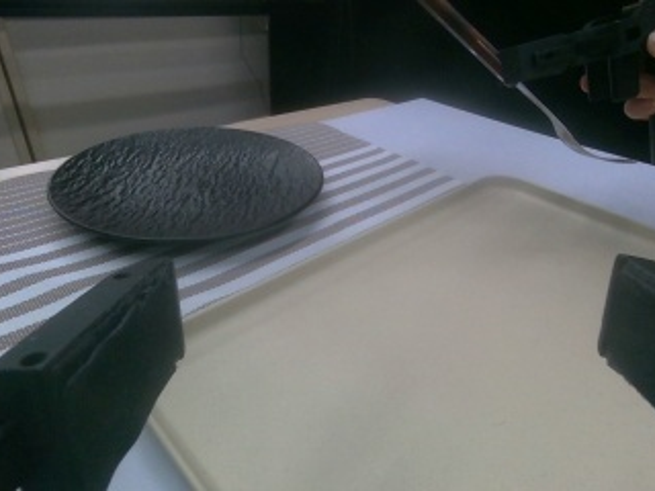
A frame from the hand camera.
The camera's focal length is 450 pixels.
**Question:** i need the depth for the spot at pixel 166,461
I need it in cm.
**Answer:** About 18.5cm.

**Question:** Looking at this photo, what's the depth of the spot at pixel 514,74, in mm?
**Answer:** About 289mm.

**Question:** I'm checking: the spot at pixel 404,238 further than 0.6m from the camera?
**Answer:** No.

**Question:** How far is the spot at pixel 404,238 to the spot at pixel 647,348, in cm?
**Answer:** About 26.3cm.

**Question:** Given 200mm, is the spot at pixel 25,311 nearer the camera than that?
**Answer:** No.

